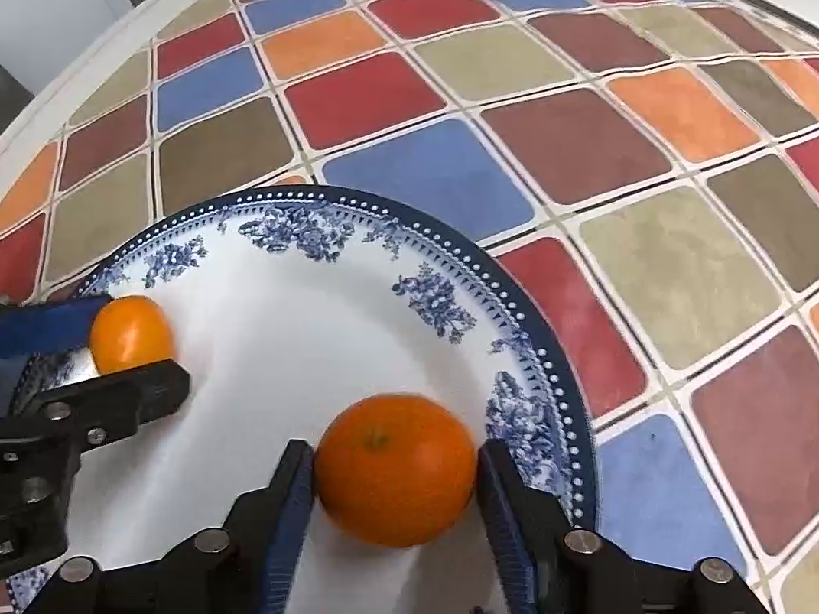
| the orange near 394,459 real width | 0.037 metres |
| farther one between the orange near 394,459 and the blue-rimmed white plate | The blue-rimmed white plate |
